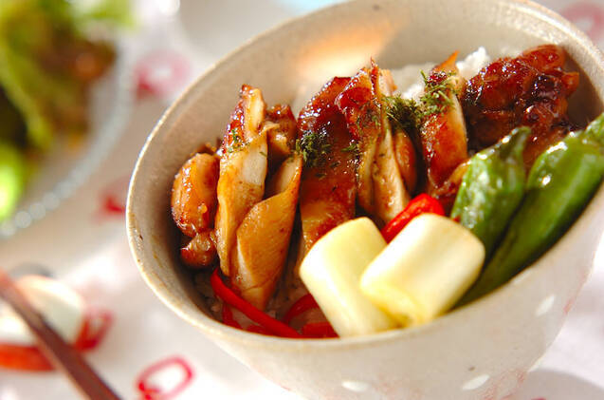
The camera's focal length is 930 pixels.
1. What distance is the shishito pepper at (492, 188) from the camera at?
20.1 centimeters.
2. Estimate the camera's range to point (594, 301).
25.4 centimeters.
3. What's the distance between the glazed chicken slice at (241, 171) and the shishito pepper at (492, 188)?
6.9 centimeters.
4. Where along the depth axis is the red chili pepper strip at (250, 309), counting from the camera?
23.8 centimeters.
